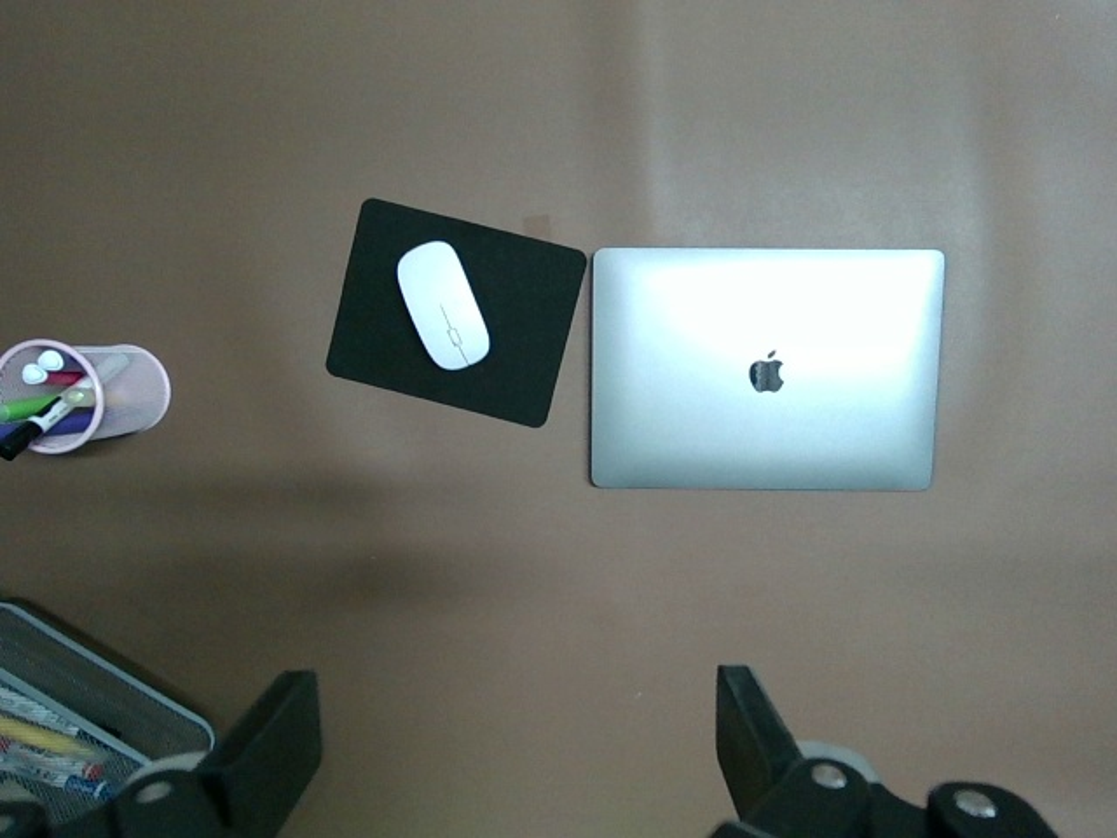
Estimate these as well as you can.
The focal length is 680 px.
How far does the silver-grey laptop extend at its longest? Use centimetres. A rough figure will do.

30 cm

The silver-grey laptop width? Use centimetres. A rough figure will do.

21 cm

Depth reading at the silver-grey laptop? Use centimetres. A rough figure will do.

59 cm

